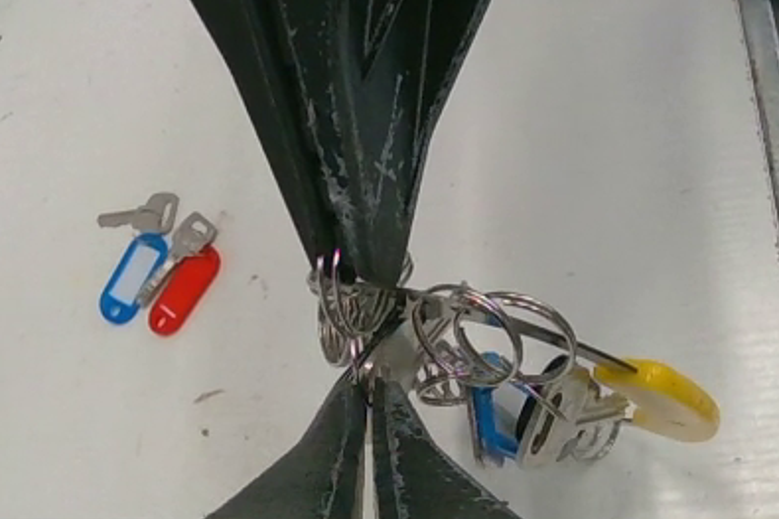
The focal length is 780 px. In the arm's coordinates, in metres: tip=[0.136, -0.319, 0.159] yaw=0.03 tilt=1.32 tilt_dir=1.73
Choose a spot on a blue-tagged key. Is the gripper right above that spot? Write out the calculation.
Blue-tagged key: at (146, 251)
Going straight down, the gripper lands at: (549, 505)
Error right in the image ≈ -0.188 m
Error up in the image ≈ 0.133 m
Image right, in the arm's axes = (cos(yaw), sin(yaw)) = (cos(0.03), sin(0.03)) = (1.000, 0.030)
Image up, in the arm's axes = (-sin(yaw), cos(yaw)) = (-0.030, 1.000)
Move = error right × image right + error up × image up = -0.188 × (1.000, 0.030) + 0.133 × (-0.030, 1.000) = (-0.192, 0.127) m
Target = tip + move = (0.136, -0.319) + (-0.192, 0.127) = (-0.056, -0.192) m
Distance to move = √((-0.192)² + 0.127²) = 0.230 m
Lined up (within 0.02 m)? 0.230 ≥ 0.02, so no
